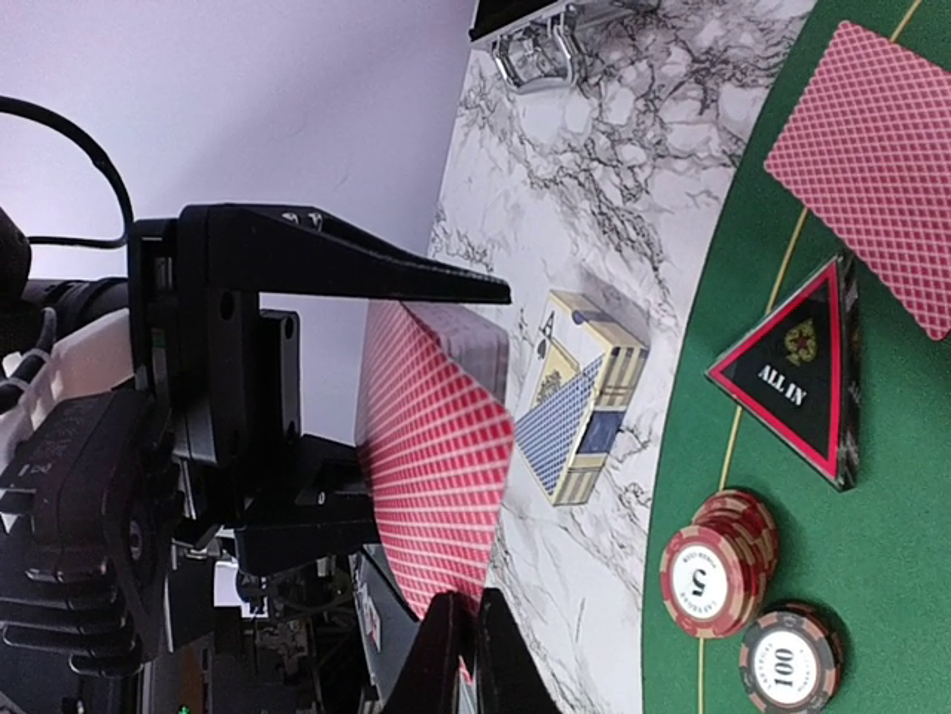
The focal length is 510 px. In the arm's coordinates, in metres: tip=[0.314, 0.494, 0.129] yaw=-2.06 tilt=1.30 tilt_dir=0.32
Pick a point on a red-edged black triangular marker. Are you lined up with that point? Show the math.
Red-edged black triangular marker: pixel (791, 371)
Where the gripper would land if it went straight down: (468, 612)
Offset right in the image: about 0.012 m
Offset up in the image: about 0.055 m
Image right, in the arm's axes = (cos(yaw), sin(yaw)) = (cos(-2.06), sin(-2.06)) = (-0.470, -0.883)
Image up, in the arm's axes = (-sin(yaw), cos(yaw)) = (0.883, -0.470)
Move = offset right * image right + offset up * image up = 0.012 * (-0.470, -0.883) + 0.055 * (0.883, -0.470) = (0.043, -0.036) m
New position = tip + move = (0.314, 0.494) + (0.043, -0.036) = (0.357, 0.458) m
Length of the move = sqrt(0.043^2 + (-0.036)^2) = 0.056 m
Lined up (within 0.02 m)? 0.056 >= 0.02, so no
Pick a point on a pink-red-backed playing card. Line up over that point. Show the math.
Pink-red-backed playing card: pixel (859, 152)
Where the gripper would land if it went straight down: (468, 612)
Offset right in the image: about 0.052 m
Offset up in the image: about 0.113 m
Image right, in the arm's axes = (cos(yaw), sin(yaw)) = (cos(-2.06), sin(-2.06)) = (-0.470, -0.883)
Image up, in the arm's axes = (-sin(yaw), cos(yaw)) = (0.883, -0.470)
Move = offset right * image right + offset up * image up = 0.052 * (-0.470, -0.883) + 0.113 * (0.883, -0.470) = (0.075, -0.099) m
New position = tip + move = (0.314, 0.494) + (0.075, -0.099) = (0.389, 0.395) m
Length of the move = sqrt(0.075^2 + (-0.099)^2) = 0.124 m
Lined up before the move (within 0.02 m)? 0.124 >= 0.02, so no
